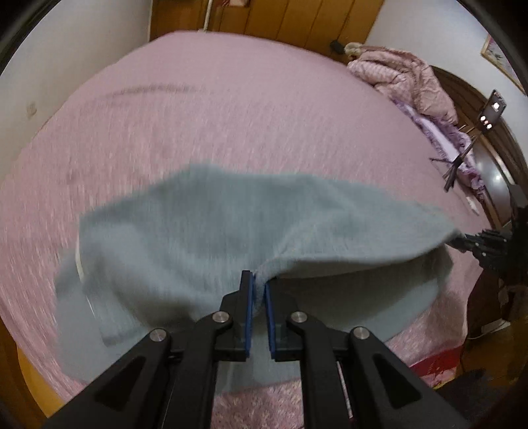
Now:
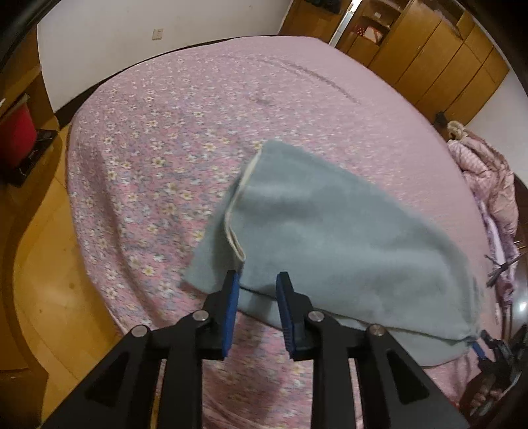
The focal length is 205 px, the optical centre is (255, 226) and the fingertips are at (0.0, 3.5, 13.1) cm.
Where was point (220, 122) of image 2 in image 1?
[41, 233]
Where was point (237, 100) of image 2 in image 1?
[51, 193]
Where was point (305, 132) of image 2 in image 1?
[102, 192]
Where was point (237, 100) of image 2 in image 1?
[51, 192]
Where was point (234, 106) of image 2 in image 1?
[48, 202]
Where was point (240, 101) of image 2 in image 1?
[52, 193]
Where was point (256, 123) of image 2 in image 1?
[63, 214]
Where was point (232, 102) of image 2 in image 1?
[47, 199]
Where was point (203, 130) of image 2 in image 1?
[33, 250]
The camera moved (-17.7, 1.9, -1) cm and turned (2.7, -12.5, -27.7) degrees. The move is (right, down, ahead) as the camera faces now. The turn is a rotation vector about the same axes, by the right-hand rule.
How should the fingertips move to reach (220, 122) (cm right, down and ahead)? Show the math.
In image 1: (41, 233)
Lens distortion: too large to triangulate
Depth ~ 22.2 cm
Right of the camera ~ -4.2 cm
Down from the camera ~ -12.6 cm
Offset = (right, down, depth) - fingertips = (-4.2, -12.6, 22.2) - (0.0, 3.5, 13.1) = (-4.2, -16.1, 9.1) cm
Between the fingers? no
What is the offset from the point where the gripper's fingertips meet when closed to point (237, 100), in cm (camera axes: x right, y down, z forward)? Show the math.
In image 1: (51, 193)
Lens distortion: too large to triangulate
Depth ~ 25.4 cm
Right of the camera ~ -2.6 cm
Down from the camera ~ -18.3 cm
Offset = (right, down, depth) - fingertips = (-2.6, -18.3, 25.4) - (0.0, 3.5, 13.1) = (-2.6, -21.8, 12.3) cm
Between the fingers? no
